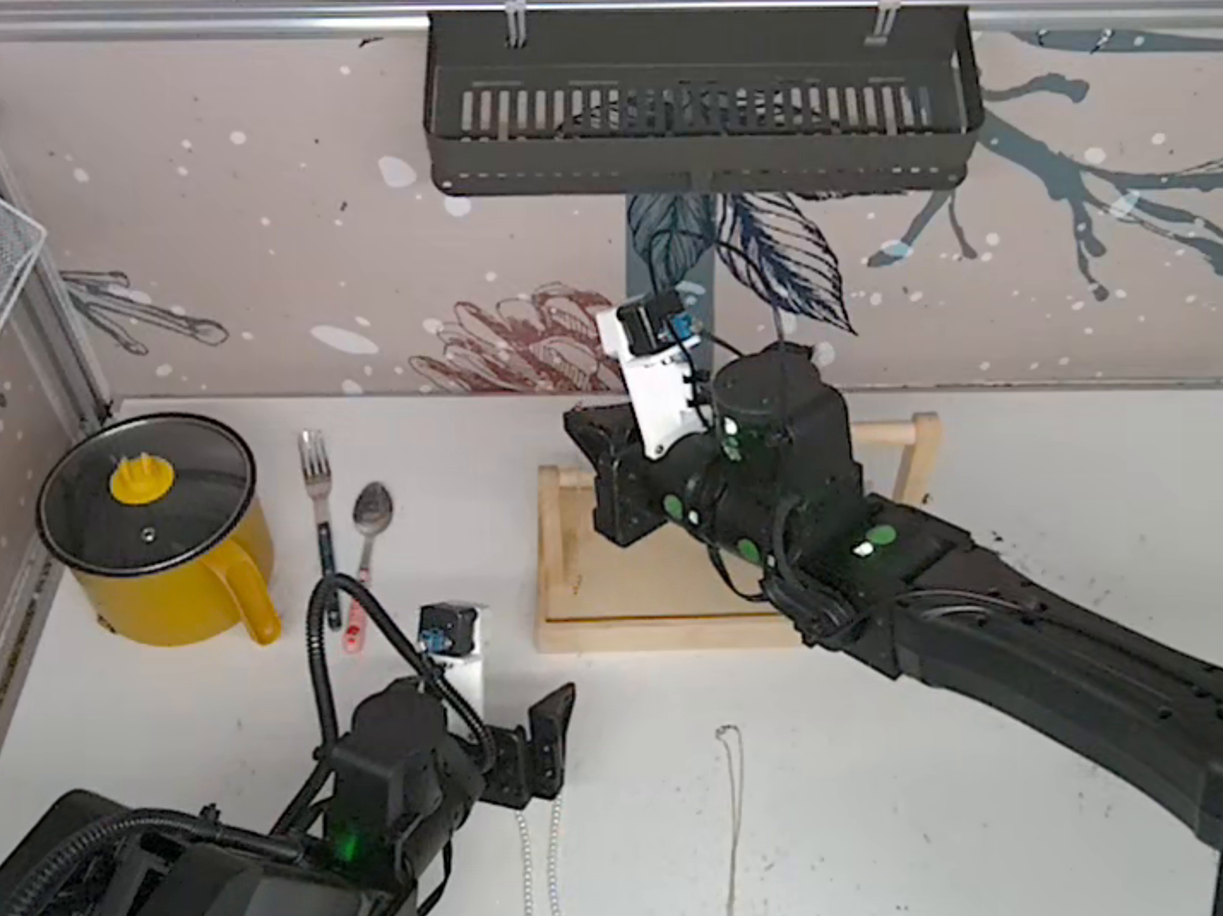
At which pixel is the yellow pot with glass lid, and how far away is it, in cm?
(167, 526), 97.6 cm
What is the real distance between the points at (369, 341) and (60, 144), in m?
0.318
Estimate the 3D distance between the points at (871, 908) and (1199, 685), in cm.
43.6
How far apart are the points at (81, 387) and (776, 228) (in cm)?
69.3
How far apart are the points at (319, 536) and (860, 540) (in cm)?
61.6
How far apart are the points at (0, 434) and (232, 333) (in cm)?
22.9
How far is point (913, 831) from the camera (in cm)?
93.8
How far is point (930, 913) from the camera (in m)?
0.904
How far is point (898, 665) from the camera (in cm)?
63.4
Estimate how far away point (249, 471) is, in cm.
101.5
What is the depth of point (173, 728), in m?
1.002
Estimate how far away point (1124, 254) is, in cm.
115.6
